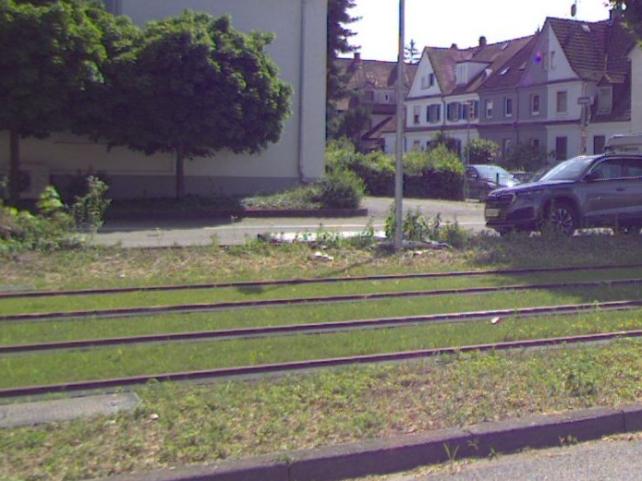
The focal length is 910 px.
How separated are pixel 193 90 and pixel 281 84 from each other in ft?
8.24

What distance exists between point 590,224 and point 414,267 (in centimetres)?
508

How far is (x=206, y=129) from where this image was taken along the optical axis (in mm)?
23298

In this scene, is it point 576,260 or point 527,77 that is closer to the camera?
point 576,260

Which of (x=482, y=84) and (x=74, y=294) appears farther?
(x=482, y=84)

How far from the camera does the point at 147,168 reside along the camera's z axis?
2523 cm

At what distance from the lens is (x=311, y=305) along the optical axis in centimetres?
864

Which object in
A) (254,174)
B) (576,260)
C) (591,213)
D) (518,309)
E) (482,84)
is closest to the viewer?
(518,309)

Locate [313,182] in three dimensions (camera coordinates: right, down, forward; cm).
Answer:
(-11, -145, 2371)

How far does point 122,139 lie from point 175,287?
16.0m

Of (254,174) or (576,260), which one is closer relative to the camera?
(576,260)

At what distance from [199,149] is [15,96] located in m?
5.99

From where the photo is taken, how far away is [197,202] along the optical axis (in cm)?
2221

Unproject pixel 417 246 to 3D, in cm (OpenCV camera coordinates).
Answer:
(141, 10, 1329)

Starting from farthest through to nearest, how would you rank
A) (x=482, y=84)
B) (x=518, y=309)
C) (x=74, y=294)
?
(x=482, y=84) → (x=74, y=294) → (x=518, y=309)

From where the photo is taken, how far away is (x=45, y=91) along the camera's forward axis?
67.8 feet

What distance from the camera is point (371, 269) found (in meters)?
11.4

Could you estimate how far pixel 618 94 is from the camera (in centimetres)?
5067

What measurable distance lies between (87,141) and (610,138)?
22355 millimetres

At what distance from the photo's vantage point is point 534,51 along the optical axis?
192 feet

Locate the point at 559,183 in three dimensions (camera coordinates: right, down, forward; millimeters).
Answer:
(4384, -993, 16361)

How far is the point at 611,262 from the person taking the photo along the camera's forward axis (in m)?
12.0

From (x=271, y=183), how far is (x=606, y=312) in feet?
53.6
